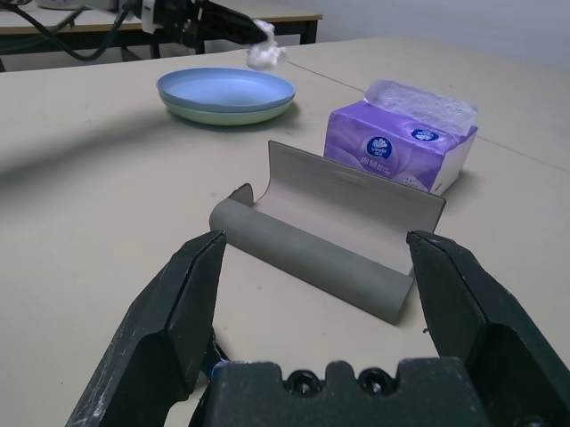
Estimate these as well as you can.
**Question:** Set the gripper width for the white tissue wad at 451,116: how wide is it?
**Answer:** 2.8 cm.

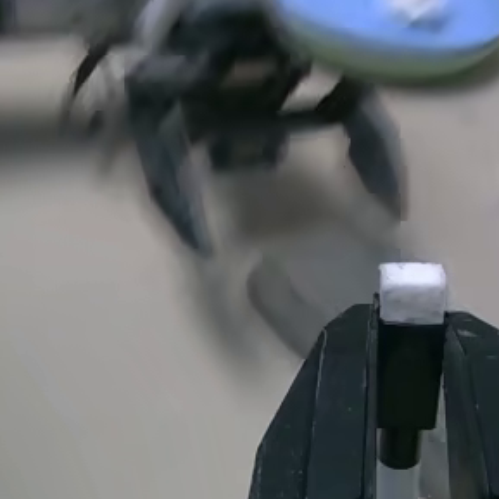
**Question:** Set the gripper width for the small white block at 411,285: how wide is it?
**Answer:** 1.1 cm.

